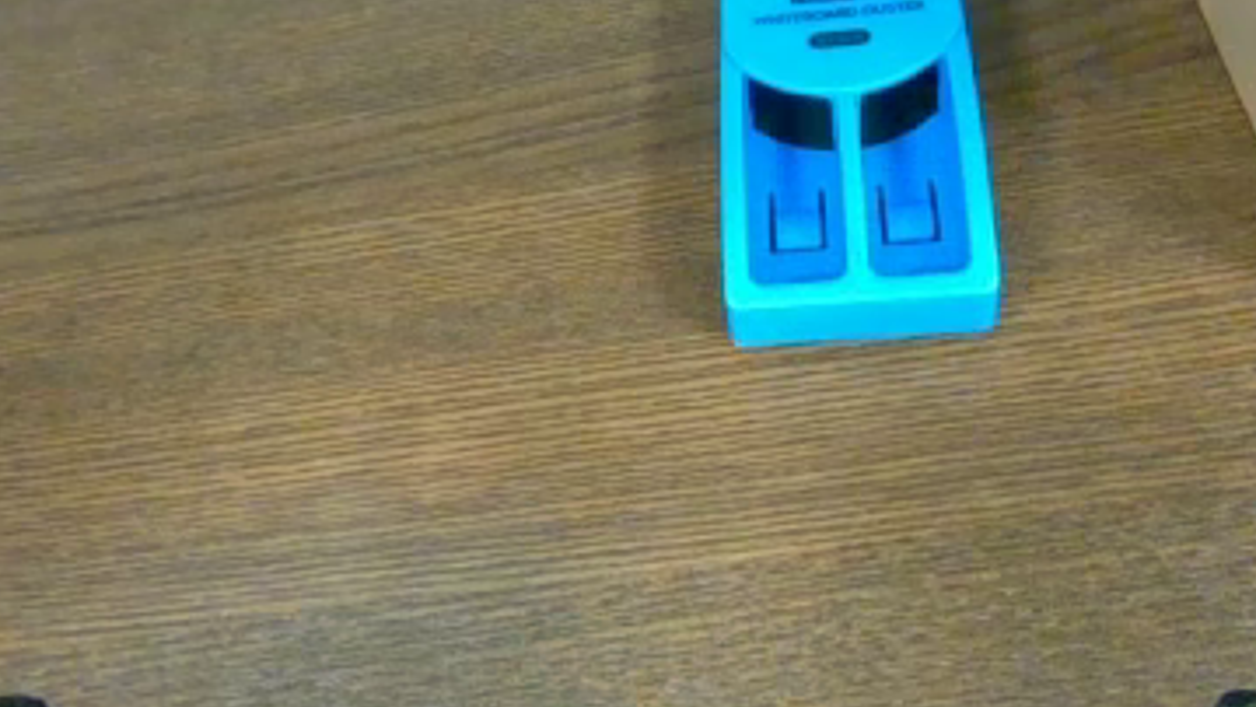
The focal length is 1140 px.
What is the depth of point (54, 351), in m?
0.264
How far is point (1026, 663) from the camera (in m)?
0.194
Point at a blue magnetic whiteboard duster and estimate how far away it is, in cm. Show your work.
Pixel: (858, 190)
Edges: (723, 90), (975, 71)
Apparent size = √((975 - 723)² + (90 - 71)²) = 253 px
True size ≈ 5.1 cm
Depth = focal length · true size / apparent size = 1140 · 5.1 / 253 = 23.0 cm
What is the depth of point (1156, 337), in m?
0.220
